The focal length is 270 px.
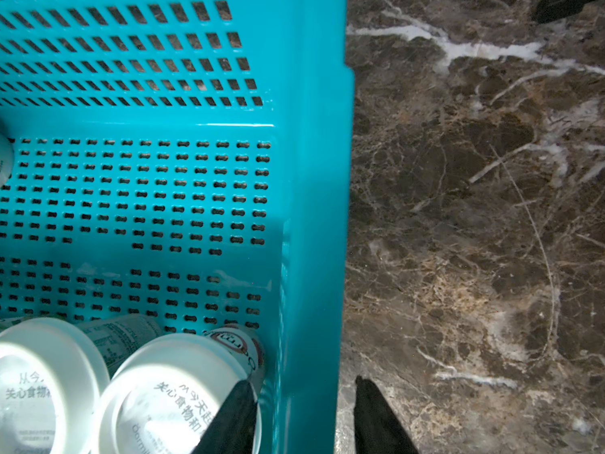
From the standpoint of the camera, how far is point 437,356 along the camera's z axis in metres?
0.173

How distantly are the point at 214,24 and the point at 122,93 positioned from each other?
0.306 feet

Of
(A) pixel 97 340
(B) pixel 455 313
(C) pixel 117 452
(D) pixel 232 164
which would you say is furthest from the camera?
(D) pixel 232 164

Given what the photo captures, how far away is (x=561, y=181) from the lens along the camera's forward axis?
0.170 metres

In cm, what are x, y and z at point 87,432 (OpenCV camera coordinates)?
(-9.8, 8.7, 12.0)

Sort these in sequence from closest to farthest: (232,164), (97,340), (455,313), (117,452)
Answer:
(117,452) → (97,340) → (455,313) → (232,164)

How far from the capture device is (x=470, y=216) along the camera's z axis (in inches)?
6.90

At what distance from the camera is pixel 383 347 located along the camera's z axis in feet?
0.583

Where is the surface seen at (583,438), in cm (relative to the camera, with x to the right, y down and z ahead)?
(16.8, 11.8, 16.0)

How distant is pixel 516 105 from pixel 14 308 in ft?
1.293

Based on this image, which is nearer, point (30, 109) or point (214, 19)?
point (214, 19)

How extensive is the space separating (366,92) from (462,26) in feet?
0.235

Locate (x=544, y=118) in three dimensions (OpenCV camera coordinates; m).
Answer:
(0.151, -0.063, 0.173)

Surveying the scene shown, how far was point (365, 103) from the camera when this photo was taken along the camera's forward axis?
0.188 m

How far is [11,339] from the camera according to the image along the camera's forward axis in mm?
122

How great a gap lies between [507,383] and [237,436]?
0.178 m

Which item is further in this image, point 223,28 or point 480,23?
point 480,23

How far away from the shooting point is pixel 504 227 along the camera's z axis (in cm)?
17.2

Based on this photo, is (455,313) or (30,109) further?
(30,109)

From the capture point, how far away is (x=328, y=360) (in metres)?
0.080

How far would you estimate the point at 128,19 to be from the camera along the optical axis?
0.130m

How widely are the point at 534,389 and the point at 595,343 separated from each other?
0.142 ft

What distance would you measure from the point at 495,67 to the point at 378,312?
16.6 centimetres
